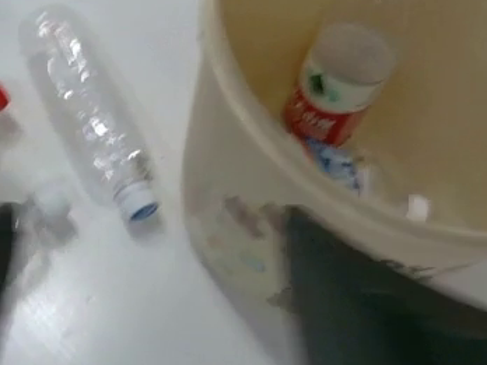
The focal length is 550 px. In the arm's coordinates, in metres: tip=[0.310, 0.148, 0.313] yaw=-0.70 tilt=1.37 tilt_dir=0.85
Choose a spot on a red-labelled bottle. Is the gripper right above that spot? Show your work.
Red-labelled bottle: at (350, 59)
Going straight down, the gripper lands at: (120, 361)
Gap right in the picture ≈ 0.152 m
Gap up in the picture ≈ 0.189 m
Picture right, in the arm's axes = (cos(yaw), sin(yaw)) = (cos(-0.70), sin(-0.70)) = (0.765, -0.644)
Picture up, in the arm's axes = (-sin(yaw), cos(yaw)) = (0.644, 0.765)
Move = gap right * picture right + gap up * picture up = 0.152 * (0.765, -0.644) + 0.189 * (0.644, 0.765) = (0.238, 0.047) m
Target = tip + move = (0.310, 0.148) + (0.238, 0.047) = (0.548, 0.195) m
Length of the move = sqrt(0.238^2 + 0.047^2) = 0.243 m
Lined up (within 0.02 m)? 0.243 >= 0.02, so no
